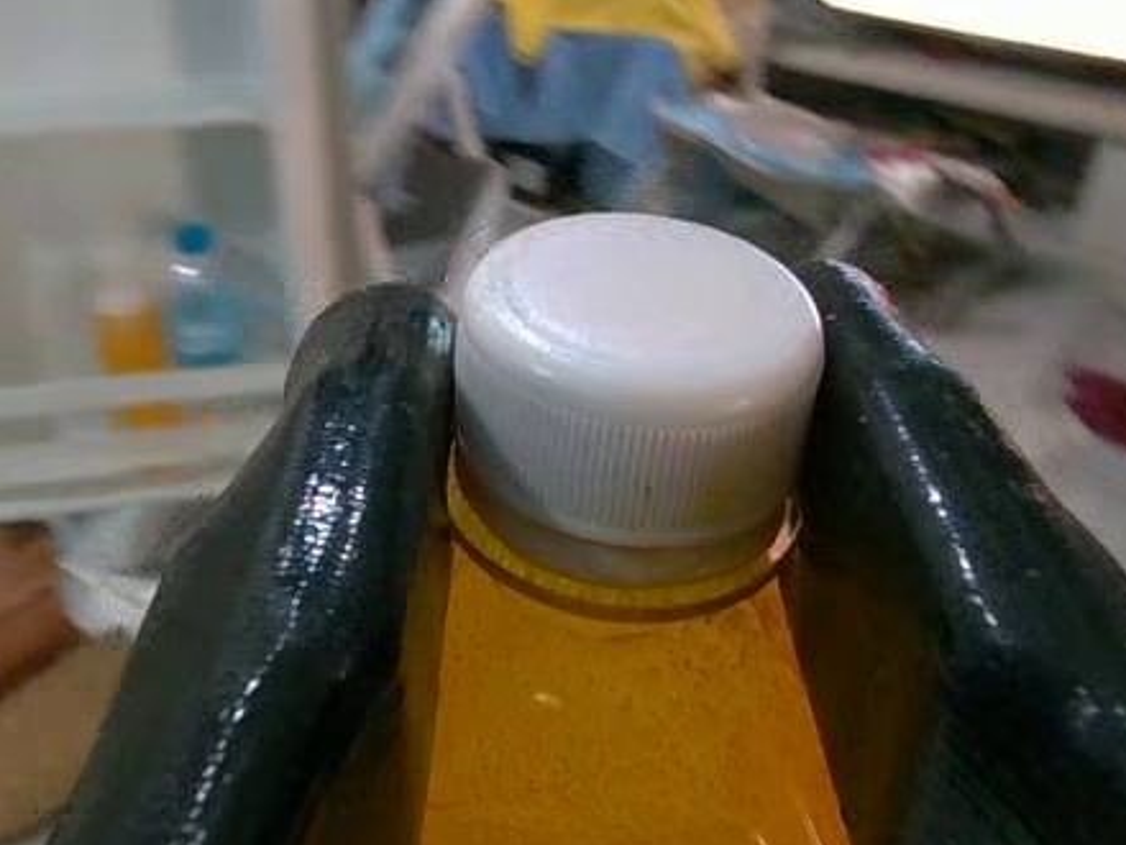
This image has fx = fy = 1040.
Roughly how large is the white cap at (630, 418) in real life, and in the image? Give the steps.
Actual size ≈ 3.0 cm
Edges: (611, 576), (656, 218)
Size in pixels = √((656 − 611)² + (576 − 218)²) = 361 px
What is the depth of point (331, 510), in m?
0.062
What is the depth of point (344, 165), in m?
0.849
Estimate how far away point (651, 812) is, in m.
0.086
